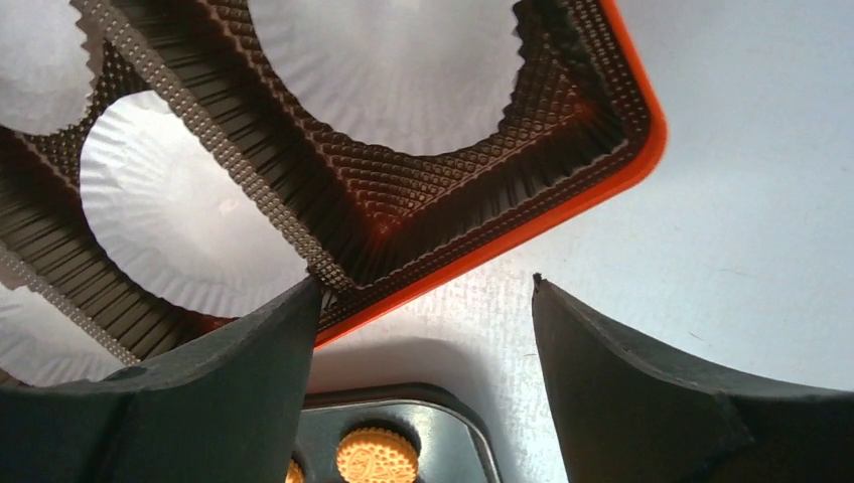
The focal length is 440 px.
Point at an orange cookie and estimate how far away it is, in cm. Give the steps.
Position in the image: (378, 457)
Edge pixels: (337, 455), (417, 455)
Apparent size = 417 - 337 = 80 px
Physical size ~ 4.5 cm
Depth = focal length * physical size / apparent size = 440 * 4.5 / 80 = 24.8 cm
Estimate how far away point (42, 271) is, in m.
0.168
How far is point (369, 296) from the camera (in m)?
0.143
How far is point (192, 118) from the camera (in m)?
0.127
